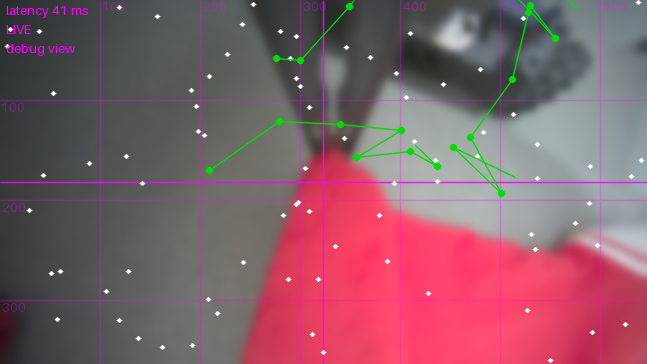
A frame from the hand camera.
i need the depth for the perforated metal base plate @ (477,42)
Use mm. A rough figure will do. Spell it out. three hundred seventy-four millimetres
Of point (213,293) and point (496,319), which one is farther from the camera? point (496,319)
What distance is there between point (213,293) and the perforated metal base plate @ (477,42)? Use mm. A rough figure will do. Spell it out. four hundred seventy-one millimetres
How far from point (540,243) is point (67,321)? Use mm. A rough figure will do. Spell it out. three hundred twenty-four millimetres
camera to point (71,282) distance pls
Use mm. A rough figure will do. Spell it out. one hundred twenty-six millimetres
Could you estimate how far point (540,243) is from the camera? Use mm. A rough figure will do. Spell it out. one hundred ninety-nine millimetres
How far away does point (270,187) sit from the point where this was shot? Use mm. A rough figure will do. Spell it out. one hundred fifty-one millimetres
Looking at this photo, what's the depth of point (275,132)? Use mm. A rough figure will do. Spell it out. one hundred fifty-five millimetres
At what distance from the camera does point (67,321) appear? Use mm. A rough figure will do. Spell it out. one hundred twenty-five millimetres
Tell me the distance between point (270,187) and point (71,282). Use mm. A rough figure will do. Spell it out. one hundred sixteen millimetres
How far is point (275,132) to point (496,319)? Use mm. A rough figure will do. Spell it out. two hundred one millimetres
